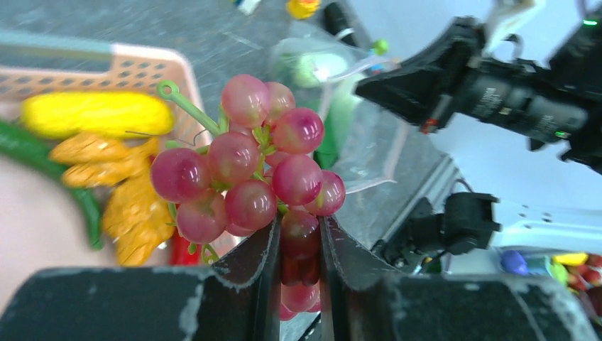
Prompt: Of pixel (432, 112) and pixel (225, 156), which is a longer way from the camera?
1) pixel (225, 156)
2) pixel (432, 112)
Response: 2

Prompt: How far does pixel (416, 114) sit from pixel (9, 240)?
1) 211 mm
2) 116 mm
3) 385 mm
Response: 3

Prompt: Find the distance between pixel (147, 45) and pixel (225, 156).
1) 125 mm
2) 347 mm
3) 208 mm
Response: 2

Prompt: Figure out the depth difference between pixel (448, 204) and the closer pixel (274, 231)
1) 387 mm
2) 256 mm
3) 584 mm
4) 169 mm
Response: 1

